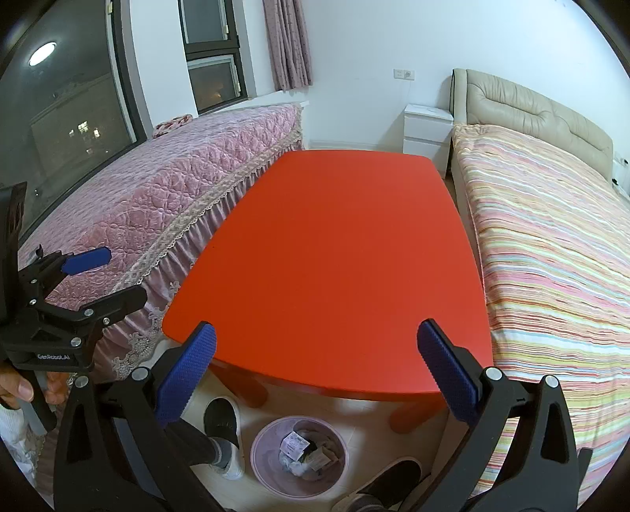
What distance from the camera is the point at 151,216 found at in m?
0.40

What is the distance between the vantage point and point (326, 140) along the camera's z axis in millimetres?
2137

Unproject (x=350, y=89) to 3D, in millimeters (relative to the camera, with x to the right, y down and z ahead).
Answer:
(304, -1413, 1690)

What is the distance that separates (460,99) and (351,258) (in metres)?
1.67

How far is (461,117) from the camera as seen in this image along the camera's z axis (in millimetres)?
1259

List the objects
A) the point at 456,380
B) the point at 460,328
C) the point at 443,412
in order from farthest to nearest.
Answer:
1. the point at 443,412
2. the point at 460,328
3. the point at 456,380

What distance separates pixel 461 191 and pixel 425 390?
907 mm

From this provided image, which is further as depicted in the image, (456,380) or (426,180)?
(426,180)

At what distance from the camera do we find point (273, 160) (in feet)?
2.49

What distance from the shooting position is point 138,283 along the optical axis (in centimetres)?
40.4

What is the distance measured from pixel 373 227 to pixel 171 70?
4.234 ft

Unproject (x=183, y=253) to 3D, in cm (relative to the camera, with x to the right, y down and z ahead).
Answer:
(-31.0, -0.7, 51.4)

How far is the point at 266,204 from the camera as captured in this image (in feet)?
1.87

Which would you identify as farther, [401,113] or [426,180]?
[401,113]

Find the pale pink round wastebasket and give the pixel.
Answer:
(264, 468)

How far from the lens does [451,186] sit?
143.1cm

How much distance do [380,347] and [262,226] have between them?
1.118 ft

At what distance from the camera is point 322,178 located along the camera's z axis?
2.095ft
